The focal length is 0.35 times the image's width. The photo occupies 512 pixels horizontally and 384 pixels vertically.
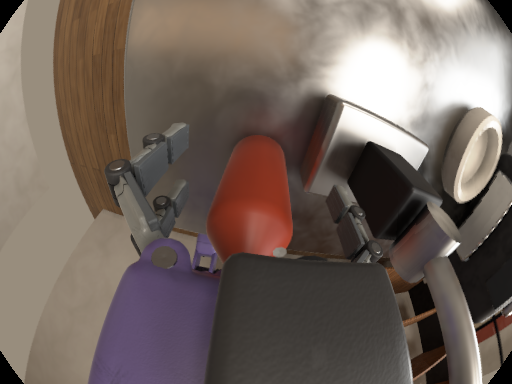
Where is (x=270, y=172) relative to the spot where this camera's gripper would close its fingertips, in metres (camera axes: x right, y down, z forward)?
(0.010, -0.008, 0.029)

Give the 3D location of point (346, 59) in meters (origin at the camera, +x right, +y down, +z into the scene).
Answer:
(0.123, -0.180, 0.179)

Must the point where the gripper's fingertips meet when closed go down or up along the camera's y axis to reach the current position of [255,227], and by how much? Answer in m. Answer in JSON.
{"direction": "down", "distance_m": 0.039}

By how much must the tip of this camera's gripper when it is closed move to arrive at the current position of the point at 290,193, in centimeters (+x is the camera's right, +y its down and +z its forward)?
(5.8, 1.4, 17.4)

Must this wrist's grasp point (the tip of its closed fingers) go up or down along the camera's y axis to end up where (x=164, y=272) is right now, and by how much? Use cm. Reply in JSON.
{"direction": "down", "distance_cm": 3.2}

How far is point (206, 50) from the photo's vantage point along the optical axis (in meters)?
0.187

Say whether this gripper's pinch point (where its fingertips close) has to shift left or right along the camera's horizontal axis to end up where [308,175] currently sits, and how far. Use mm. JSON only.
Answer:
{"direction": "right", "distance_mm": 67}

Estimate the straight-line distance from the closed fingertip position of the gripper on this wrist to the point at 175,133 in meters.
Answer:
0.079

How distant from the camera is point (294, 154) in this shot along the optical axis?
0.279m

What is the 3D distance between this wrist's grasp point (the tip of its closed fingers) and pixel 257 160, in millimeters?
47

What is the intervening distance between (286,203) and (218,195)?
63 mm

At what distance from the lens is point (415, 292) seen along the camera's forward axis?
1.472 m

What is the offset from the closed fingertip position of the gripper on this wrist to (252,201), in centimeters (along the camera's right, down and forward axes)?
(-0.8, 1.9, -1.1)

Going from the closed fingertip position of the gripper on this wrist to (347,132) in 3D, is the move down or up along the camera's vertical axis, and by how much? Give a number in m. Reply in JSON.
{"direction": "up", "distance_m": 0.059}

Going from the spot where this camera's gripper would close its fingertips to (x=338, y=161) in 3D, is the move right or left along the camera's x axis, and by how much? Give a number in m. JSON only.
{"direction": "right", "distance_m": 0.101}

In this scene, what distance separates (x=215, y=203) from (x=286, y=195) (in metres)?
0.069

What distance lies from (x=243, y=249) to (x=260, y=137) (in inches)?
6.71

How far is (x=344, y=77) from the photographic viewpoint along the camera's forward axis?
19.6 cm

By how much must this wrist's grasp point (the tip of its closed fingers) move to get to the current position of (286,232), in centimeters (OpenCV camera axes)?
(2.1, 4.6, -0.4)

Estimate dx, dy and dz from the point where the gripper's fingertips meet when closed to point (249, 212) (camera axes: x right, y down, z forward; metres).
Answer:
(-0.010, 0.027, -0.015)
